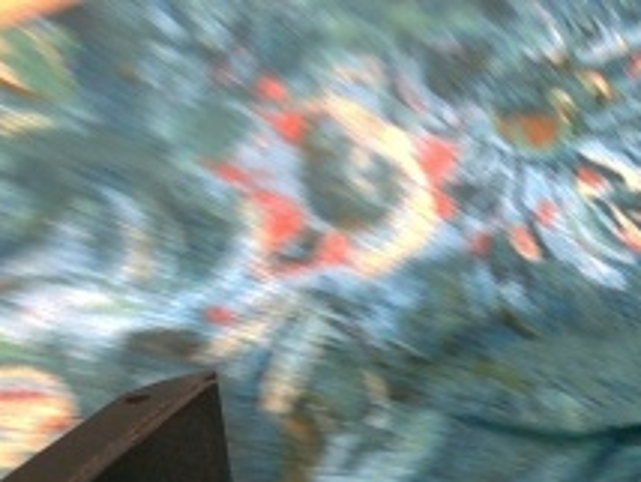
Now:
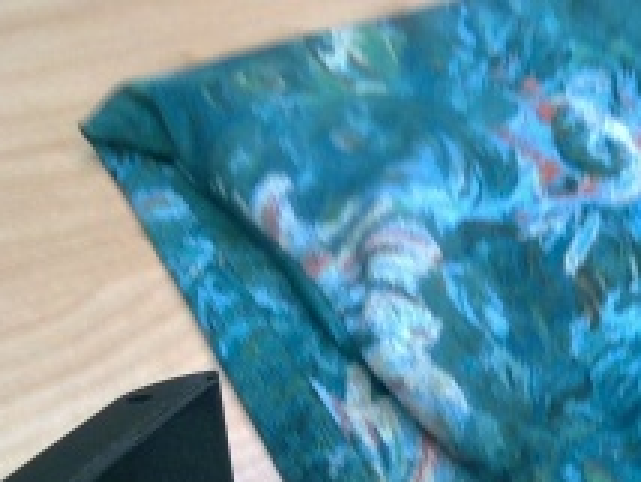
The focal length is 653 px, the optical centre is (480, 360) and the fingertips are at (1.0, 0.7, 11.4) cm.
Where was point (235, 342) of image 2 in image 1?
out of view
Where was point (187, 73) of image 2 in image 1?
out of view
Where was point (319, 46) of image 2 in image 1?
out of view
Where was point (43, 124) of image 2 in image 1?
out of view
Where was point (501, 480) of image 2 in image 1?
out of view
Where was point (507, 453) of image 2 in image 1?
out of view
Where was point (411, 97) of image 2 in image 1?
[90, 126]
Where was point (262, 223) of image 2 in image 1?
out of view
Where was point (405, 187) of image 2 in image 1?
[12, 300]
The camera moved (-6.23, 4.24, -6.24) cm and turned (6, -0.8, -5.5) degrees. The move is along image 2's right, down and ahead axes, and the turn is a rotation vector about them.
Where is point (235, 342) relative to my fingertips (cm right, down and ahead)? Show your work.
In image 1: out of view, so can't triangulate
Depth by eye ≈ 16.0 cm
Right of the camera = (x - centre x) · depth / focal length = (235 - 480) · 16.0 / 653 = -6.0 cm
Down from the camera = (y - centre y) · depth / focal length = (342 - 360) · 16.0 / 653 = -0.4 cm
Offset = (right, down, depth) - fingertips = (-6.0, -0.4, 16.0) - (1.0, 0.7, 11.4) = (-7.0, -1.1, 4.6) cm
Between the fingers? no
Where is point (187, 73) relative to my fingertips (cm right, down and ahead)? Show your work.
In image 1: out of view, so can't triangulate
Depth by eye ≈ 19.0 cm
Right of the camera = (x - centre x) · depth / focal length = (187 - 480) · 19.0 / 653 = -8.5 cm
Down from the camera = (y - centre y) · depth / focal length = (73 - 360) · 19.0 / 653 = -8.4 cm
Offset = (right, down, depth) - fingertips = (-8.5, -8.4, 19.0) - (1.0, 0.7, 11.4) = (-9.5, -9.1, 7.6) cm
Between the fingers? no
